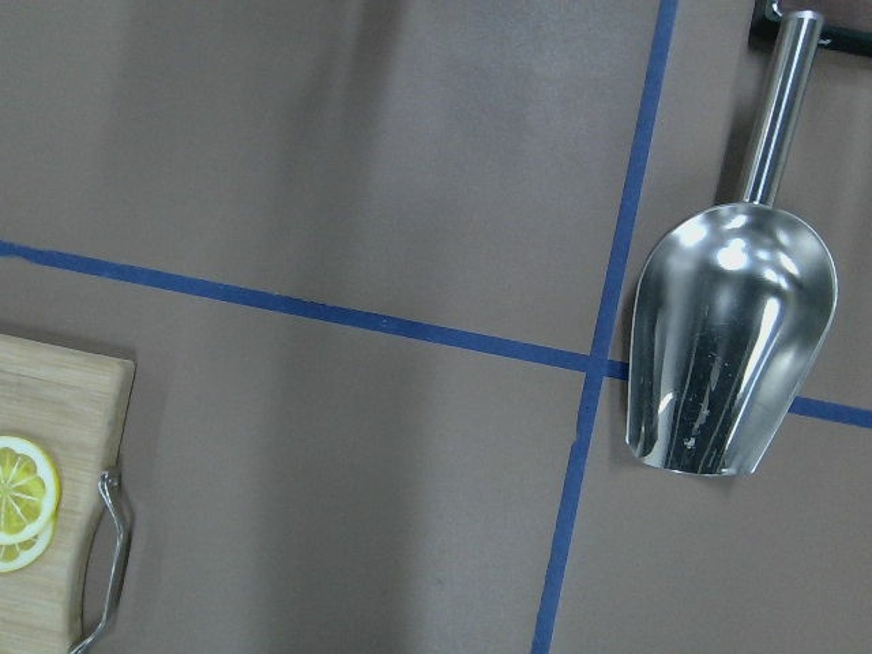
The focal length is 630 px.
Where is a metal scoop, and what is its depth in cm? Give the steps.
Location: (730, 342)
Edge pixels: (689, 218), (837, 292)
Apparent size = sqrt((837 - 689)^2 + (292 - 218)^2) = 165 px
True size: about 8.1 cm
Depth = focal length * true size / apparent size = 630 * 8.1 / 165 = 30.9 cm
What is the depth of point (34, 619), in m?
0.35
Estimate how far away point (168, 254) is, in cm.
36.7
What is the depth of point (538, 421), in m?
0.36
